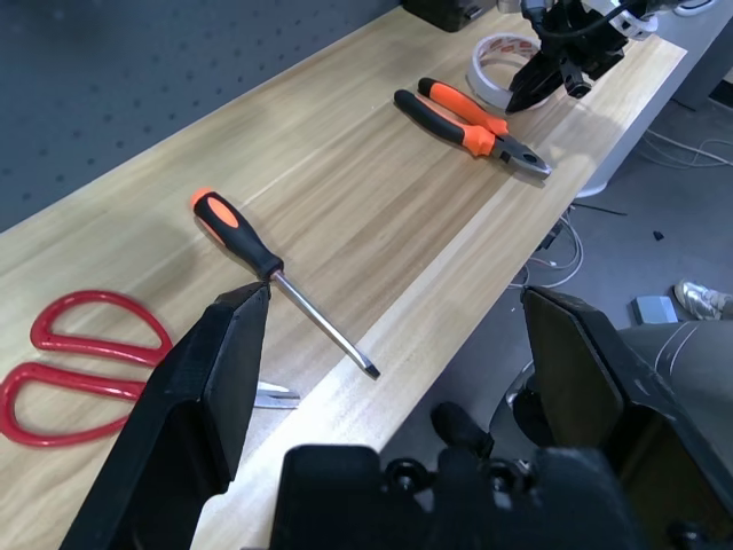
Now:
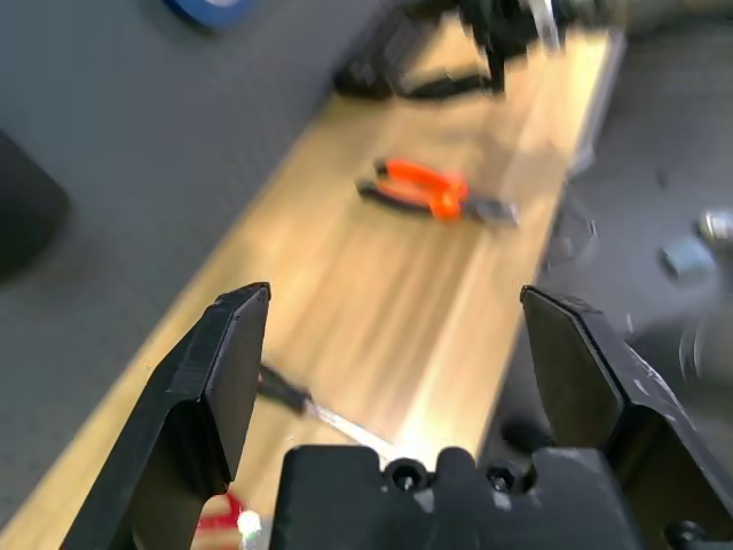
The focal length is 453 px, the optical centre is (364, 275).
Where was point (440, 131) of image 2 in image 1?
[495, 75]
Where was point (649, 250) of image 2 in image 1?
[624, 295]
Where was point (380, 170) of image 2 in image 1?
[424, 89]
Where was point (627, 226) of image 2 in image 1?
[612, 268]
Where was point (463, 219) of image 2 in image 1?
[494, 159]
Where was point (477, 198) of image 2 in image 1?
[513, 147]
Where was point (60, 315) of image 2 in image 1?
[38, 76]
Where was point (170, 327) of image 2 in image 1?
[153, 158]
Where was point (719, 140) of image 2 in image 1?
[721, 221]
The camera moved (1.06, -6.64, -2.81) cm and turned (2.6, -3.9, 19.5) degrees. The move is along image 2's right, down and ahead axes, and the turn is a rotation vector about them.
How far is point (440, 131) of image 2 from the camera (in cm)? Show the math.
In image 1: (495, 75)
Lens distortion: small
Corrected for the turn = (495, 75) rotated by (-2.6, 3.9, -19.5) degrees = (454, 59)
Parallax in y = 59 - 131 = -72 px
Pixels from centre = 59 - 275 = -216 px
Depth = (focal length · move down - pixels from centre · move ahead) / parallax = (453 · (-6.64) - (-216) · (-2.81)) / (-72) = (-3007.92 - 606.96) / (-72) = -3614.88 / (-72) = 50.2 cm
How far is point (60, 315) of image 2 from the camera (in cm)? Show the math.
In image 1: (38, 76)
Lens distortion: small
Corrected for the turn = (38, 76) rotated by (-2.6, 3.9, -19.5) degrees = (45, 216)
Parallax in y = 216 - 315 = -99 px
Pixels from centre = 216 - 275 = -59 px
Depth = (focal length · move down - pixels from centre · move ahead) / parallax = (453 · (-6.64) - (-59) · (-2.81)) / (-99) = (-3007.92 - 165.79) / (-99) = -3173.71 / (-99) = 32.1 cm
